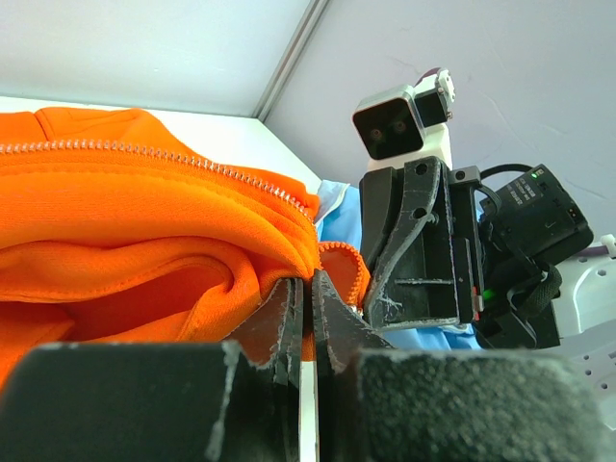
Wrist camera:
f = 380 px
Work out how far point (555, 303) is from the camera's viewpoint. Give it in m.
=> approx. 0.30 m
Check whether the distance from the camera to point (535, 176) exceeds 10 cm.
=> yes
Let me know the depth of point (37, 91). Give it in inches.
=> approx. 22 in
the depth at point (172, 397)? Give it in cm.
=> approx. 4 cm
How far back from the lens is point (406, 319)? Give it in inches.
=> approx. 8 in
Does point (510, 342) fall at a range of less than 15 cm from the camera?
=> no
